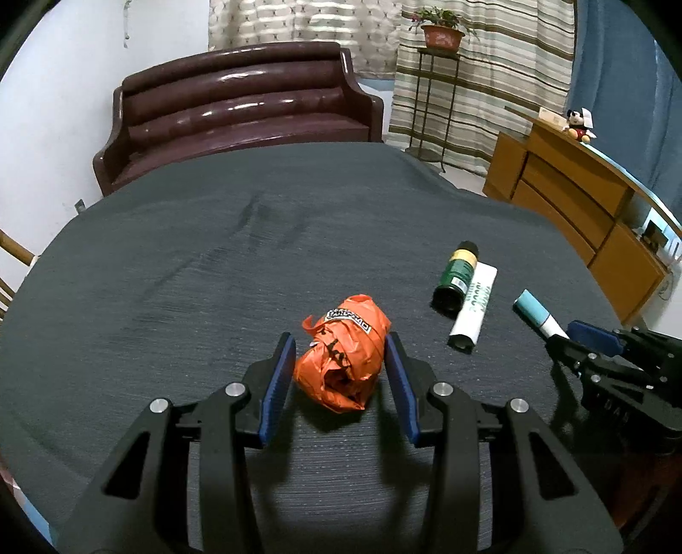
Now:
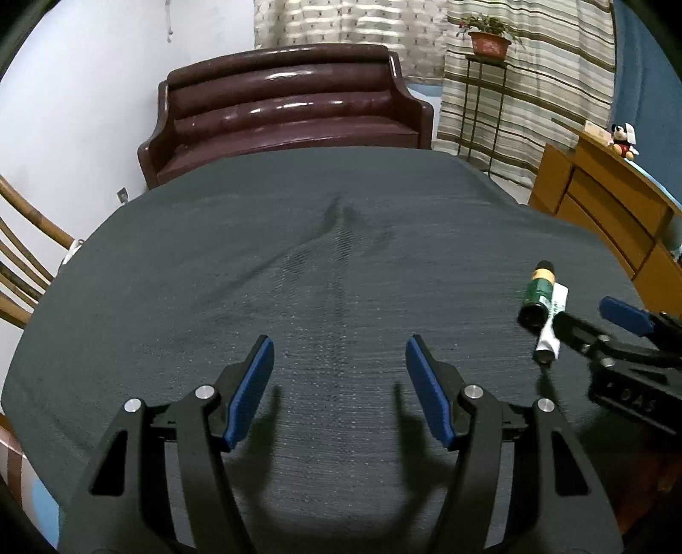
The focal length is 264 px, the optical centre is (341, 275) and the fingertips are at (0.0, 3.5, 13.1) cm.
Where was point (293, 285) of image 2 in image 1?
[205, 282]
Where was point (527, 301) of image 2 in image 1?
[439, 284]
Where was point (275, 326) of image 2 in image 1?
[187, 321]
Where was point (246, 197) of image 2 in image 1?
[181, 200]
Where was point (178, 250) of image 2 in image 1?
[116, 257]
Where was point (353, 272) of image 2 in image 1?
[260, 266]
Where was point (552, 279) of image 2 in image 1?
[473, 260]
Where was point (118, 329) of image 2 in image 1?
[63, 335]
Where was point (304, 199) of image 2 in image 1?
[232, 199]
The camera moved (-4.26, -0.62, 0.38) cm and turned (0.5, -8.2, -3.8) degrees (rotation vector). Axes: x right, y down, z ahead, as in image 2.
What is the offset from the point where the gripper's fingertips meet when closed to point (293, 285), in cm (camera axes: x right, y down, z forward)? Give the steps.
Match in image 1: (205, 282)
Lens distortion: too large to triangulate
Depth ~ 19.6 cm
Right of the camera = (x - centre x) * depth / focal length = (293 - 341) * 19.6 / 264 = -3.6 cm
Down from the camera = (y - centre y) * depth / focal length = (285 - 275) * 19.6 / 264 = 0.7 cm
Offset = (right, down, depth) - fingertips = (-3.6, 0.7, 19.6) - (0.0, 3.5, 13.1) = (-3.6, -2.8, 6.5) cm
Would closing now pinch that exact spot? no
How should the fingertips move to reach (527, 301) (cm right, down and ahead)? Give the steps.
Match in image 1: (439, 284)
Lens distortion: too large to triangulate
Depth ~ 15.8 cm
Right of the camera ~ 13.7 cm
Down from the camera ~ 1.9 cm
Offset = (right, down, depth) - fingertips = (13.7, 1.9, 15.8) - (0.0, 3.5, 13.1) = (13.7, -1.6, 2.7) cm
Would closing now pinch that exact spot? no
